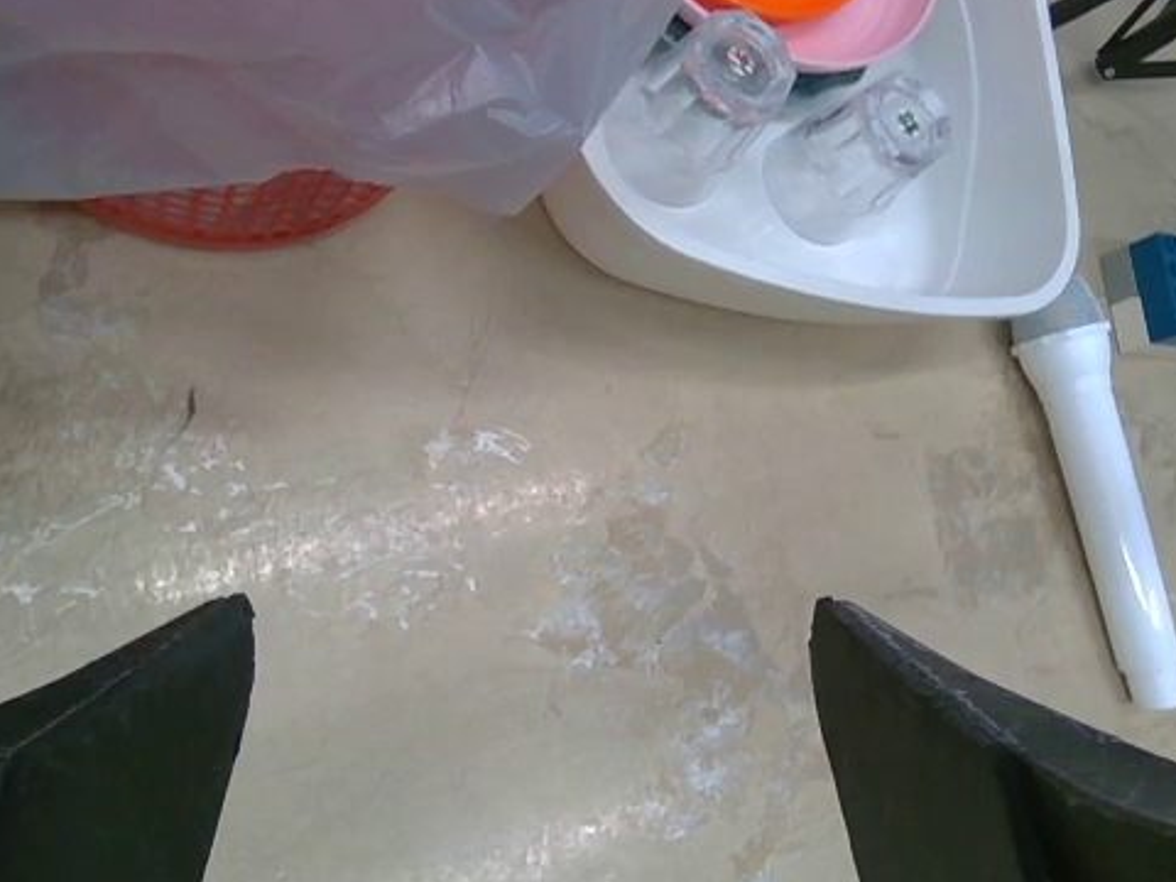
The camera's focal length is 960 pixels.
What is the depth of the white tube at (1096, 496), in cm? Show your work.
Actual span ≈ 20.3 cm
Endpoints: (1060, 333), (1143, 706)
Apparent span = √((1143 - 1060)² + (706 - 333)²) = 382 px
Depth = focal length · actual span / apparent span = 960 · 20.3 / 382 = 51.0 cm
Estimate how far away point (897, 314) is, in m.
0.406
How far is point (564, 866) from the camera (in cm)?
36.3
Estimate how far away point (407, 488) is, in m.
0.369
